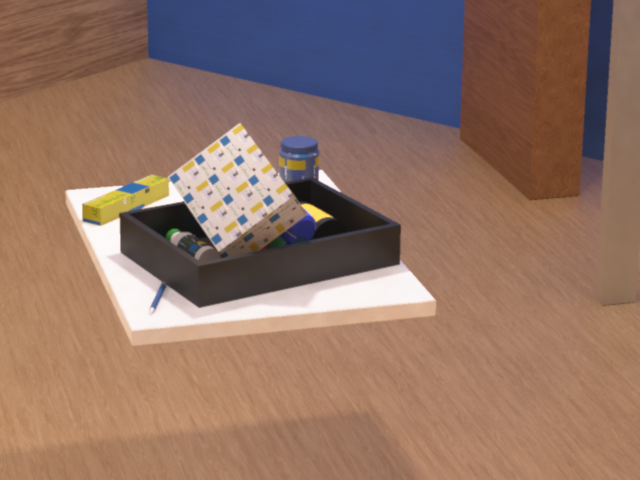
From the viewpoint of this shot, is the box at (125,200) under 3 m away? No
Note to self: check how much farther the surface at (297,11) is from the camera than the bottle at (192,245). (in meters) Answer in a sentence. My estimate is 3.32 m.
Which one is closer to the lens, the surface at (149,184) or the surface at (532,287), in this image? Answer in a sentence. I'd say the surface at (149,184).
Work out how far the surface at (106,463) is from the camera's viewpoint. (in meters) Answer in a sentence. It's about 4.19 m away.
Looking at this photo, what's the depth of the surface at (211,199) (meters)? Tell me briefly. Estimated at 3.37 m.
In this image, which is closer: the surface at (250,252) or the surface at (87,351)? Tell me briefly. The surface at (250,252), it seems.
